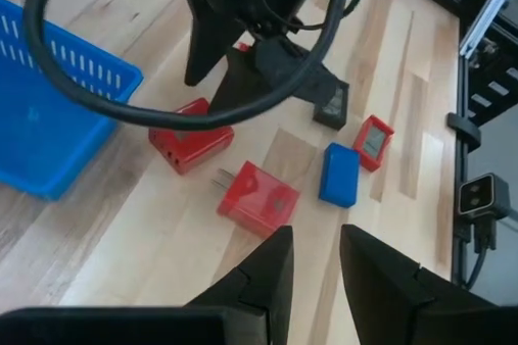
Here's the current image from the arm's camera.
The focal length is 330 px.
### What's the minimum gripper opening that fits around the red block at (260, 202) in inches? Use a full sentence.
The real-world width of the red block at (260, 202) is close to 2.2 inches.

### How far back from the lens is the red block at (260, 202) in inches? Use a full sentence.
The photo places the red block at (260, 202) at a depth of 10.9 inches.

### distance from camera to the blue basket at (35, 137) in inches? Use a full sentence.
From the viewpoint of this photo, the blue basket at (35, 137) is 9.9 inches away.

